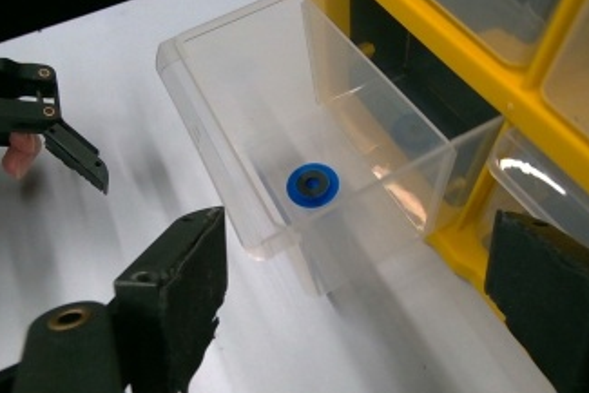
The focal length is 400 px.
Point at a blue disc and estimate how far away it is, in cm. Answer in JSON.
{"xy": [312, 182], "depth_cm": 22.1}
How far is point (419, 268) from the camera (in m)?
0.221
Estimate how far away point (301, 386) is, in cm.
19.5
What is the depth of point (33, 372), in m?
0.051
